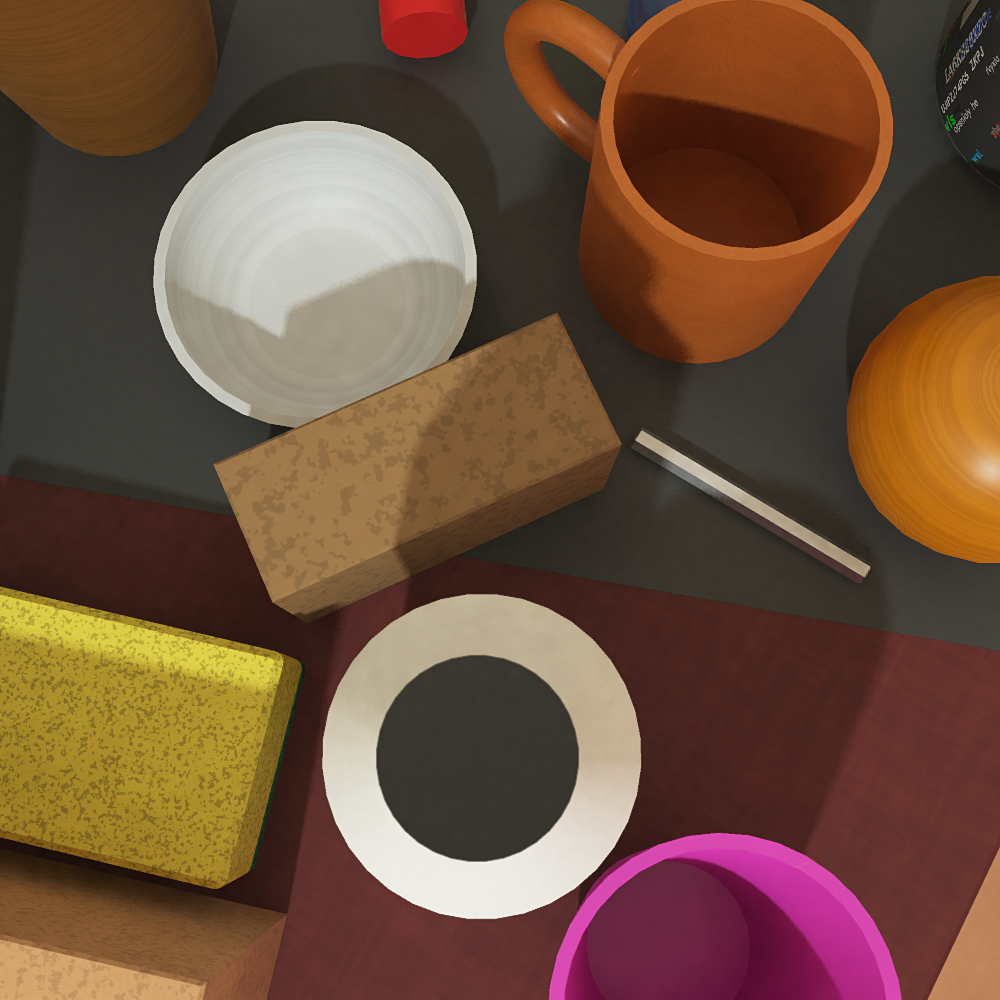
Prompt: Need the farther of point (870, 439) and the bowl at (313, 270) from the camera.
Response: bowl at (313, 270)

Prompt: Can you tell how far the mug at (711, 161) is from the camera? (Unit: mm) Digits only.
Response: 376

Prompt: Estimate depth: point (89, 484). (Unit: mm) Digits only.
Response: 362

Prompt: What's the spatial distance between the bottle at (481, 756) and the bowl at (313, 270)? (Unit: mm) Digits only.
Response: 214

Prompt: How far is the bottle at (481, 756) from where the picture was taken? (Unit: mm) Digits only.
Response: 189

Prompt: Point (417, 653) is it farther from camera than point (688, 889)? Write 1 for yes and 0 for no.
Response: 0

